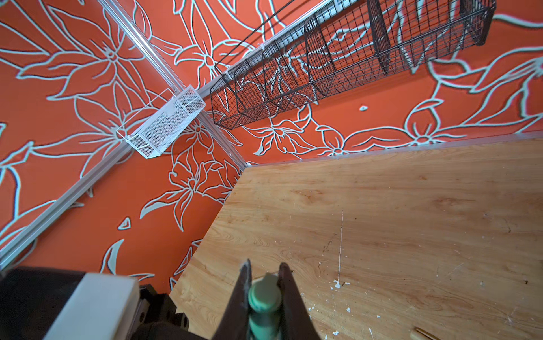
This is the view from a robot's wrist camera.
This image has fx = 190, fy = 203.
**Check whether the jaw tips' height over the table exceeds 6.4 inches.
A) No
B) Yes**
B)

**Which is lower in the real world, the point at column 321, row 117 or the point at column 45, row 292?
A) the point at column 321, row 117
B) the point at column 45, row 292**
A)

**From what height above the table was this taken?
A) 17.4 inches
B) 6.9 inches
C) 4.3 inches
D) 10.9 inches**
A)

